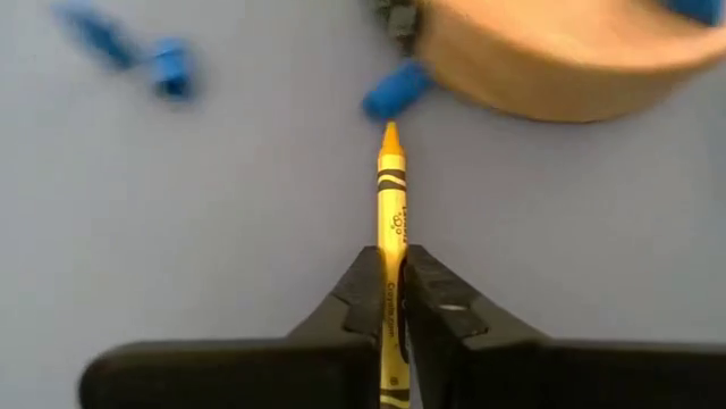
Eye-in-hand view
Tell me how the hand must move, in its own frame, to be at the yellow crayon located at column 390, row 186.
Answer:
left by 2 mm / up by 21 mm / forward by 10 mm
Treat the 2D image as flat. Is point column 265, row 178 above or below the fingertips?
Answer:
above
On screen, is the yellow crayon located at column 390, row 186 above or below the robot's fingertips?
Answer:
above
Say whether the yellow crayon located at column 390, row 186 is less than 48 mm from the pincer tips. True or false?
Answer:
true
